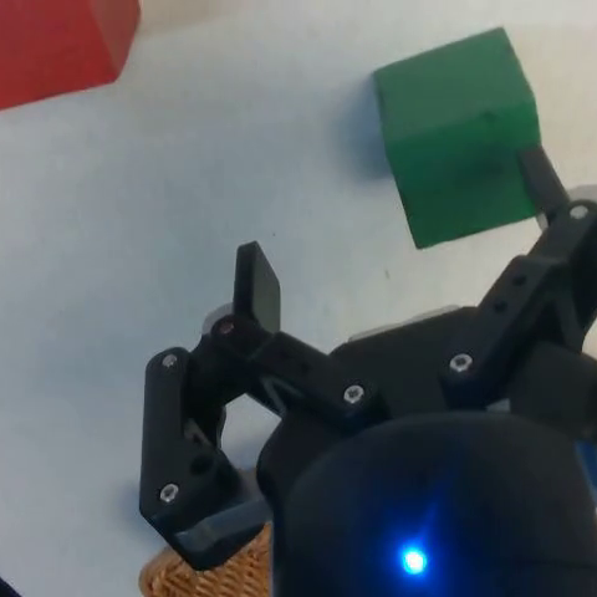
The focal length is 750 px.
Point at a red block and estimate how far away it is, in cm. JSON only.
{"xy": [30, 42], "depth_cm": 22.5}
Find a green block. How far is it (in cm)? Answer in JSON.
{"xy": [458, 133], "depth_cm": 24.3}
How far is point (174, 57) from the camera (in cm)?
28.1
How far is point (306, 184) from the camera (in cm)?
32.0
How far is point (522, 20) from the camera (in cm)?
27.1
